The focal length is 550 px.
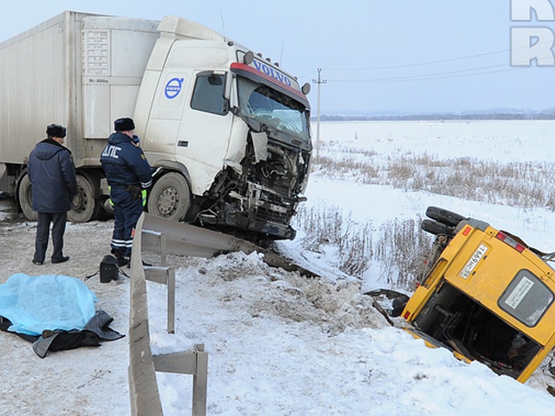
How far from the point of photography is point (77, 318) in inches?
162

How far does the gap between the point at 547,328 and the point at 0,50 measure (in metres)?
11.0

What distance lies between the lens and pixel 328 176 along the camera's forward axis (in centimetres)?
2324

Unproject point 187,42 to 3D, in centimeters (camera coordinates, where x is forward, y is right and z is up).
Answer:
(830, -138, 253)

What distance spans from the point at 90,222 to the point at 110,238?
1.56m

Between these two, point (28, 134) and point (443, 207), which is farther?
point (443, 207)

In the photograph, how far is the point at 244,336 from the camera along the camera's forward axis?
4387mm

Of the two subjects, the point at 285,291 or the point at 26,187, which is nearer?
the point at 285,291

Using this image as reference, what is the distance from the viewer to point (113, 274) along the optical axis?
557 centimetres

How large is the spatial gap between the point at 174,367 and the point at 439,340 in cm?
474

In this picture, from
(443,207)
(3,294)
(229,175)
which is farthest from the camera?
(443,207)

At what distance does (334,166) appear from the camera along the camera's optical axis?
26515mm

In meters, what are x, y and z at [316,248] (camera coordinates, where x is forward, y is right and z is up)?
(10.31, 0.71, -0.75)

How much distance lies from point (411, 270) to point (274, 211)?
2.52 metres

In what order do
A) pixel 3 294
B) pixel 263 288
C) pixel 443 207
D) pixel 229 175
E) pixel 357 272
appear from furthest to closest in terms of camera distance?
pixel 443 207
pixel 357 272
pixel 229 175
pixel 263 288
pixel 3 294

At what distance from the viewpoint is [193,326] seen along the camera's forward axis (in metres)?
4.49

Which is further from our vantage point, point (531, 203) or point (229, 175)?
point (531, 203)

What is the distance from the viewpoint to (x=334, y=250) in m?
10.4

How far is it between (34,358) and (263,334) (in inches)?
68.6

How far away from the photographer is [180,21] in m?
8.53

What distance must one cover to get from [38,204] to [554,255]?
5.77 m

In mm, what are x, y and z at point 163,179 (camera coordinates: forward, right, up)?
(7947, -1672, 424)

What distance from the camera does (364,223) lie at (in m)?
12.8
